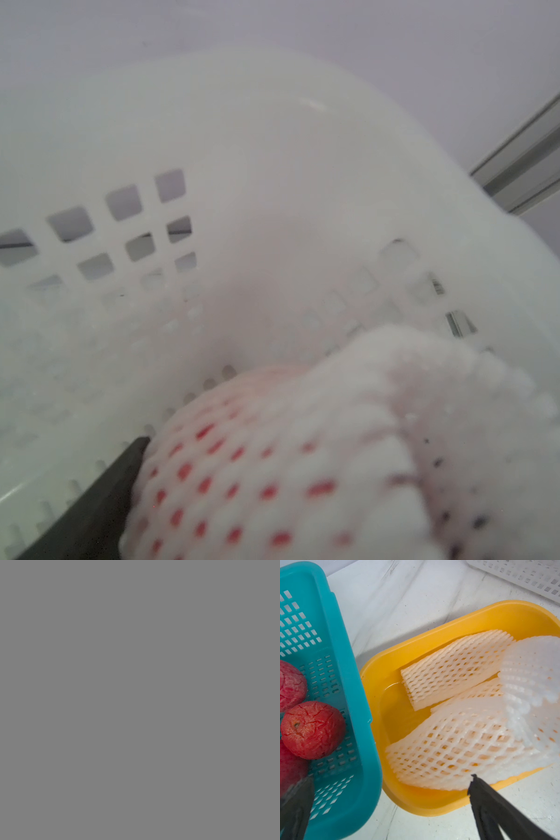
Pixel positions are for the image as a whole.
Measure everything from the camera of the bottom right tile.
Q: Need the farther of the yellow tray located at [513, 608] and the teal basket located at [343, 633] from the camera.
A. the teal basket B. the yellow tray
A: B. the yellow tray
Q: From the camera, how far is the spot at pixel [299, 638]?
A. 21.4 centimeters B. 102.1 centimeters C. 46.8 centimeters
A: A. 21.4 centimeters
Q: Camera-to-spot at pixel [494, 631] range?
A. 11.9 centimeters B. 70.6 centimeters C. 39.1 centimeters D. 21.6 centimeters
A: D. 21.6 centimeters
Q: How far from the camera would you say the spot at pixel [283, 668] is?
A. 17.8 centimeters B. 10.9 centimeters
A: A. 17.8 centimeters
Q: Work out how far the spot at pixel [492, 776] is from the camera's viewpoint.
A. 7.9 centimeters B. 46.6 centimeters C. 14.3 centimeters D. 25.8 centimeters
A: C. 14.3 centimeters
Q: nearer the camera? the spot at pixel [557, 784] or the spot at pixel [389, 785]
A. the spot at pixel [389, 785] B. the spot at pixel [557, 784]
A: A. the spot at pixel [389, 785]
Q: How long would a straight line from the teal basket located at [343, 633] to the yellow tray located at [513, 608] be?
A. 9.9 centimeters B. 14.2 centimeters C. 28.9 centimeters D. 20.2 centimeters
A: D. 20.2 centimeters
